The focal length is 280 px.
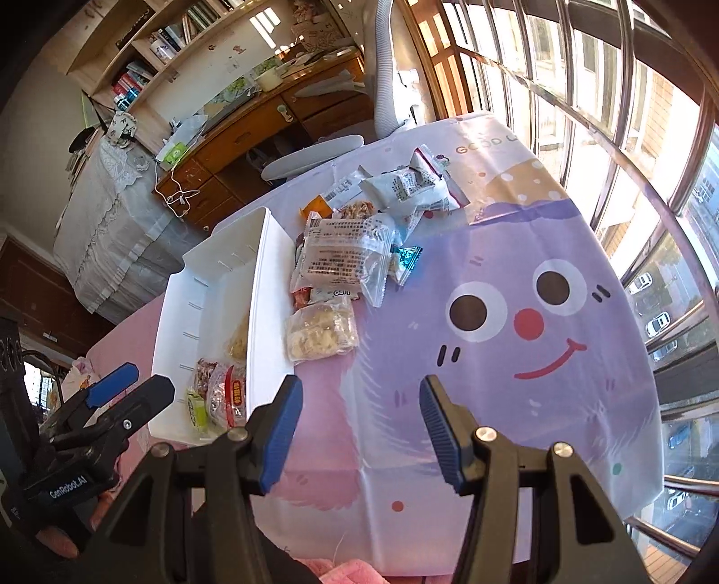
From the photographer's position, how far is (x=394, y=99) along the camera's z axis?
477mm

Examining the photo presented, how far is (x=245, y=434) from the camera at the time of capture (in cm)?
7.7

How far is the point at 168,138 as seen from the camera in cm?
109.8

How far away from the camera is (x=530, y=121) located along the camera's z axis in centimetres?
39.3

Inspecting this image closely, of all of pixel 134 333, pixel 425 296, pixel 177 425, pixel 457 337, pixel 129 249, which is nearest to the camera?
pixel 457 337

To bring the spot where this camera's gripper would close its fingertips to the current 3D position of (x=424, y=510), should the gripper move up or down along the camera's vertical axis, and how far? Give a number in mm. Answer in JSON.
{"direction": "down", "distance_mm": 161}

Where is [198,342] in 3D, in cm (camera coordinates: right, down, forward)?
(-29.7, 6.0, 44.0)

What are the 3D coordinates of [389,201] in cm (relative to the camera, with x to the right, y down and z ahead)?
(3.4, -12.8, 30.6)

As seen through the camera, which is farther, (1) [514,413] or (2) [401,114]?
(2) [401,114]

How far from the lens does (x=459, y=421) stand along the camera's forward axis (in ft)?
0.276

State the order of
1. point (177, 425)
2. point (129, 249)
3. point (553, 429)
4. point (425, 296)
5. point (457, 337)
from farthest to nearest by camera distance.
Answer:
point (129, 249)
point (177, 425)
point (425, 296)
point (457, 337)
point (553, 429)

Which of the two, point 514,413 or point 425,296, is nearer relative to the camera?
point 514,413

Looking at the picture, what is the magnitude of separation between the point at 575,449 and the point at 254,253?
0.518 metres

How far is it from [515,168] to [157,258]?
5.836ft

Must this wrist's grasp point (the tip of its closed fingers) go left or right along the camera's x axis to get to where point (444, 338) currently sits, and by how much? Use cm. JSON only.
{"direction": "right", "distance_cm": 8.5}

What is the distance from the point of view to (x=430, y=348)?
0.909 ft

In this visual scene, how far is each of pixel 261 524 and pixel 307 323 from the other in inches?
11.16

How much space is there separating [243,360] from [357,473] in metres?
0.210

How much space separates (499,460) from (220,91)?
1.837m

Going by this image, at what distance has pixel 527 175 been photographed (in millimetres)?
302

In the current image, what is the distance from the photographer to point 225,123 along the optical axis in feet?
2.817

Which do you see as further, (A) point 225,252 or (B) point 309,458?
(A) point 225,252

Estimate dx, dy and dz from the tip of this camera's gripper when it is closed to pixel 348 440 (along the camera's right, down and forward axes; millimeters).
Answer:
(-15, 105, 144)

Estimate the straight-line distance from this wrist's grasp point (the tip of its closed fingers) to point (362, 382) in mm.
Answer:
169

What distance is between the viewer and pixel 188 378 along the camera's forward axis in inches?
15.81

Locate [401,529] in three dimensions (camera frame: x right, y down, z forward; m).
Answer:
(0.041, 0.224, 0.212)

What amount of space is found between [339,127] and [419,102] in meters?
0.506
